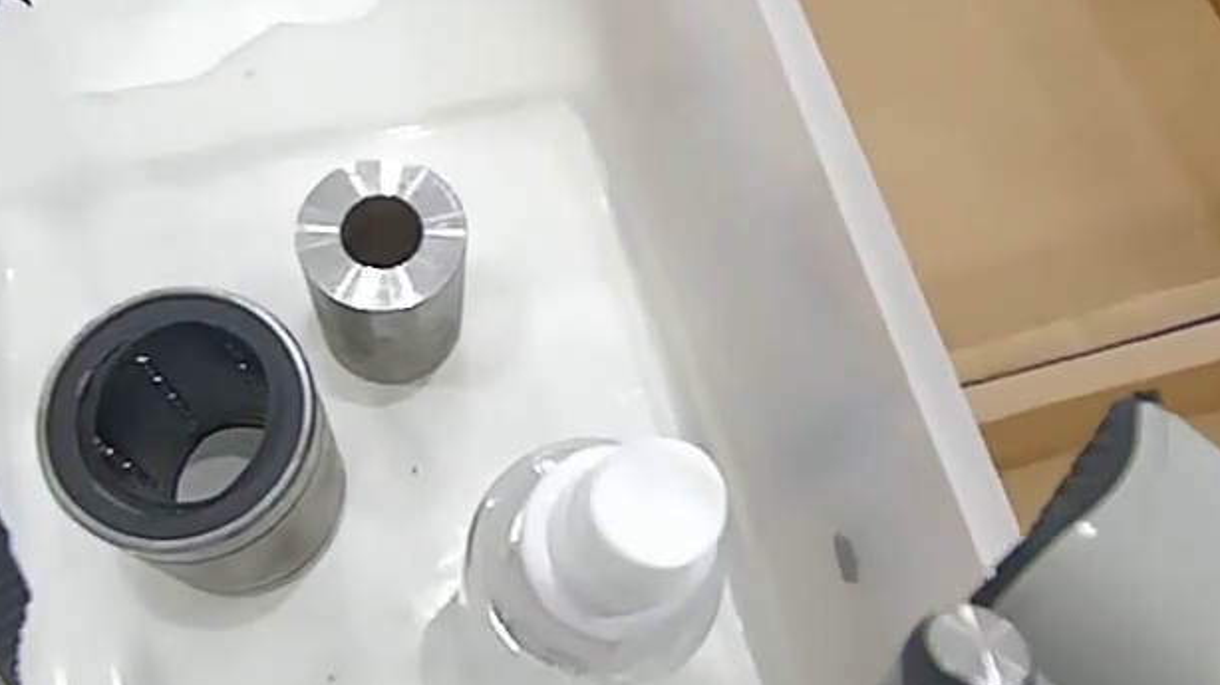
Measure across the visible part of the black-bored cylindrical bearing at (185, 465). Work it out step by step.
Physical span ≈ 5.0 cm
Endpoints: (137, 557), (266, 315)
Span in pixels = √((266 − 137)² + (557 − 315)²) = 274 px
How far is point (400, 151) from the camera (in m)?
0.28
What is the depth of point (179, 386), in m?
0.20
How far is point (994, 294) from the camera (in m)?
0.26
